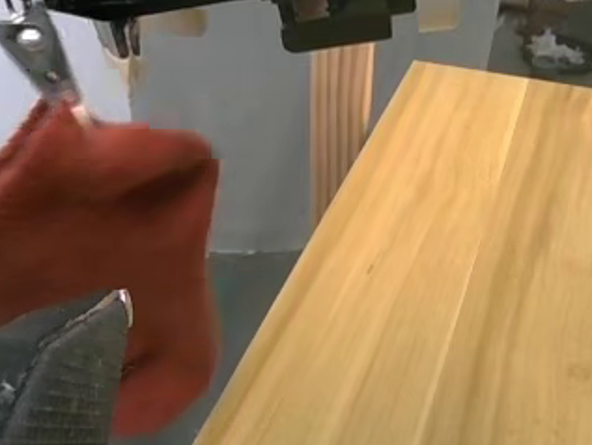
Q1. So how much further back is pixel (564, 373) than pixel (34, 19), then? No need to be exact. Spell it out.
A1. Eight inches.

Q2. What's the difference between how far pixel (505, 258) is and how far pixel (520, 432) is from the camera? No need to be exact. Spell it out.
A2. Three inches.

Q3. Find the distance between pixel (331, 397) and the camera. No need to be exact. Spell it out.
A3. Fourteen inches.

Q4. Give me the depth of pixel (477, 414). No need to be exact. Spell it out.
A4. Fourteen inches.

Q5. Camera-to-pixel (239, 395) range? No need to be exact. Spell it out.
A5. Fourteen inches.

